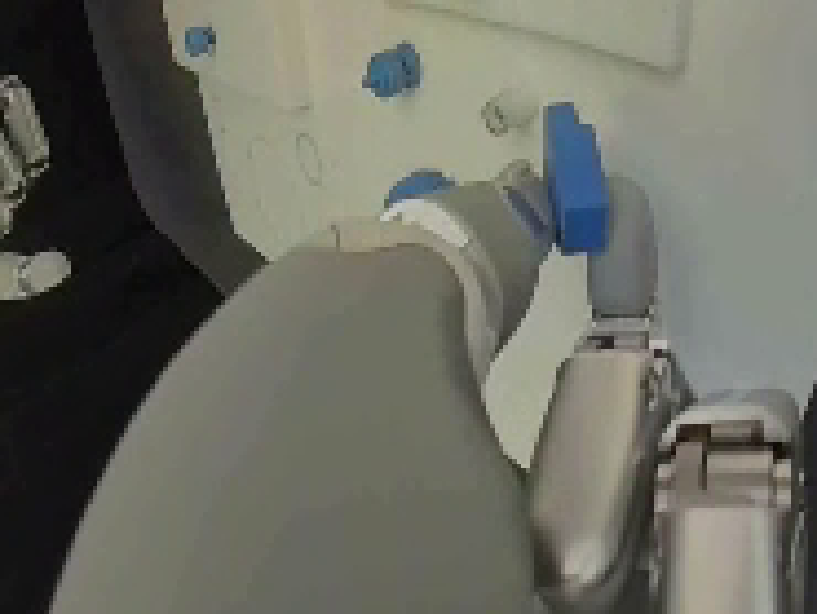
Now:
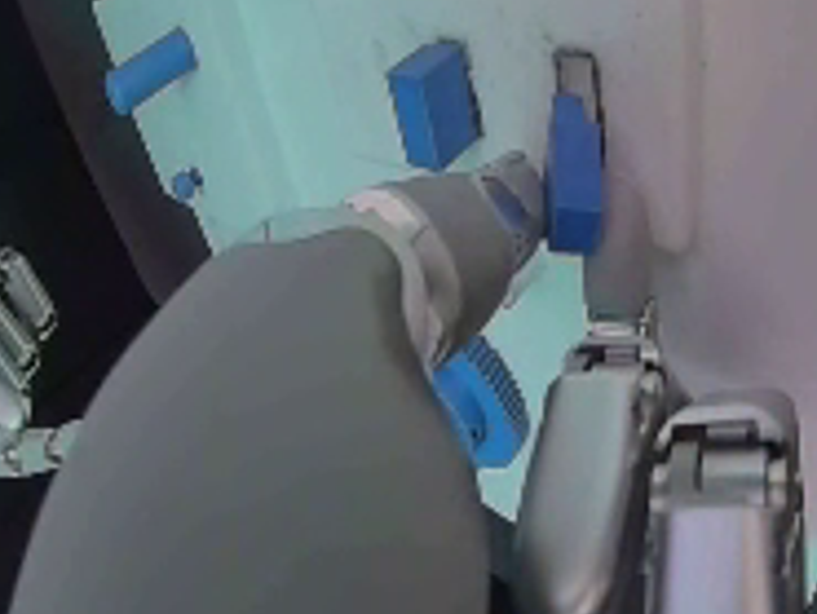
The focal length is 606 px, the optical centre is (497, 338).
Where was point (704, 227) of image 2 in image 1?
[692, 53]
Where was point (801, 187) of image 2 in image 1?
[784, 9]
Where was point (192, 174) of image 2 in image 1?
[205, 31]
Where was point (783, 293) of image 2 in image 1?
[763, 123]
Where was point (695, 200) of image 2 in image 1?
[686, 22]
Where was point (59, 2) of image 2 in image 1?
out of view
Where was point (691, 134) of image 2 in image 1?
out of view
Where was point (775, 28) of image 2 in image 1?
out of view
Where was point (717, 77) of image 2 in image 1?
out of view
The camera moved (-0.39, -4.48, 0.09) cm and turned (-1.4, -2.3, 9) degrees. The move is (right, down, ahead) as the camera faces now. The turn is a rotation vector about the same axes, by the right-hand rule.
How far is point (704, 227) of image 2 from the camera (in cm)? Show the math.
Match in image 1: (692, 53)
Lens distortion: too large to triangulate
Estimated depth ~ 13.0 cm
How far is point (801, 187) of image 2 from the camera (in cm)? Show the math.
Match in image 1: (784, 9)
Lens distortion: too large to triangulate
Estimated depth ~ 11.0 cm
